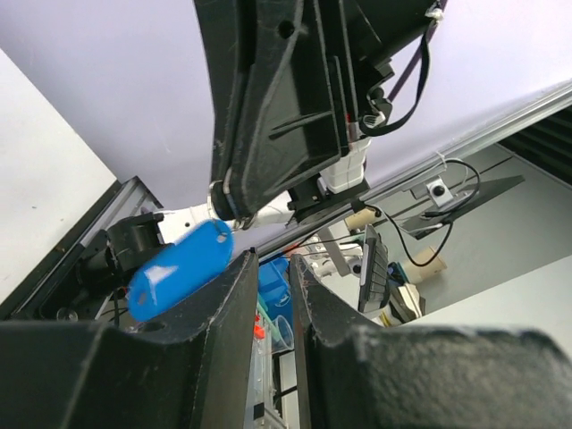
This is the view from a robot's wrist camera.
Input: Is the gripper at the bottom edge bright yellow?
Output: No, it's black.
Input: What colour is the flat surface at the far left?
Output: The flat surface at the far left is white.
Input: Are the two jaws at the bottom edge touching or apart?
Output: The two jaws are slightly apart, with a narrow gap between their tips.
Input: I want to know the distance between the gripper fingertips and the spot near (179, 268).
Output: 4.6 cm
